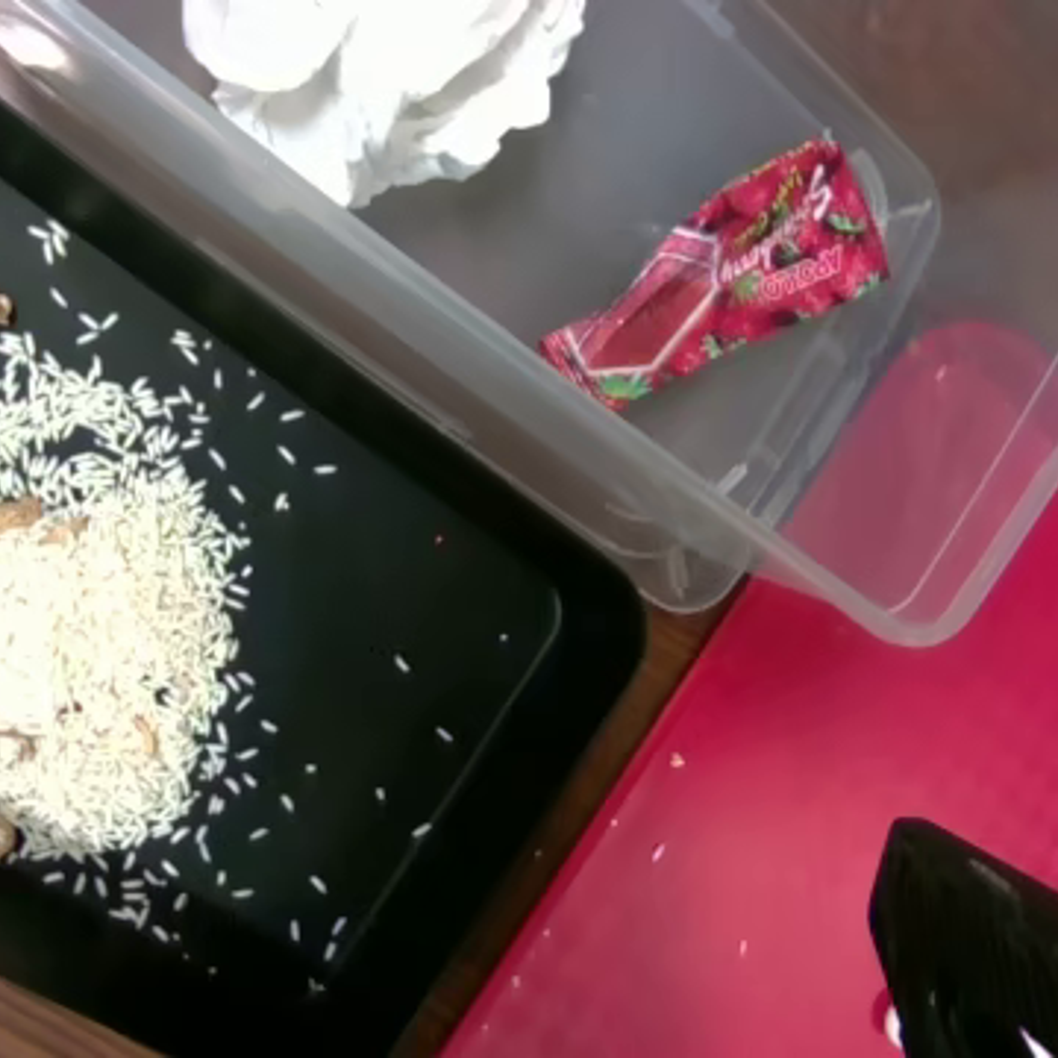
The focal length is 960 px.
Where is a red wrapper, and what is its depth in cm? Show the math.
Location: (774, 254)
Edge pixels: (680, 228), (737, 344)
Apparent size = sqrt((737 - 680)**2 + (344 - 228)**2) = 129 px
Real size ~ 4.2 cm
Distance from the camera = focal length * real size / apparent size = 960 * 4.2 / 129 = 31.3 cm
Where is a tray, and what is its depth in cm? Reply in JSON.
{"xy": [421, 577], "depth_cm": 31.2}
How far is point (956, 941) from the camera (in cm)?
8.1
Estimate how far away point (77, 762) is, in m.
0.286
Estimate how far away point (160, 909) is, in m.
0.297
